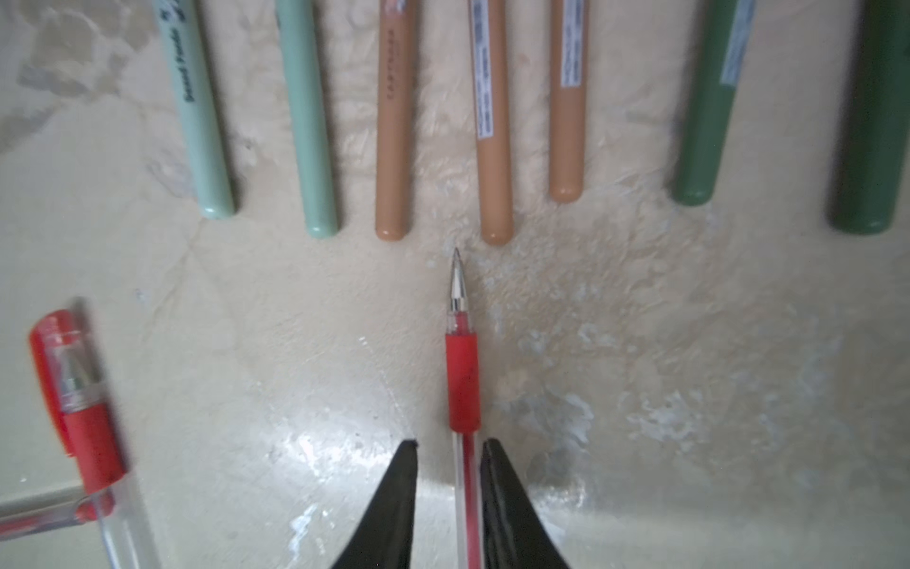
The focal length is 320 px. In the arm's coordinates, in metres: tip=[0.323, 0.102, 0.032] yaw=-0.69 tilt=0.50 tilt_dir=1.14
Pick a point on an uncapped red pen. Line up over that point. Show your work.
Uncapped red pen: at (462, 375)
Going straight down, the gripper lands at: (452, 438)
Offset right in the image ≈ 0.004 m
Offset up in the image ≈ 0.022 m
Image right, in the arm's axes = (cos(yaw), sin(yaw)) = (cos(-0.69), sin(-0.69)) = (0.771, -0.637)
Image up, in the arm's axes = (-sin(yaw), cos(yaw)) = (0.637, 0.771)
Move = offset right · image right + offset up · image up = 0.004 · (0.771, -0.637) + 0.022 · (0.637, 0.771) = (0.017, 0.014) m
Target = tip + move = (0.323, 0.102) + (0.017, 0.014) = (0.340, 0.116) m
Length of the move = √(0.017² + 0.014²) = 0.022 m
Lined up already (within 0.02 m)? 0.022 ≥ 0.02, so no
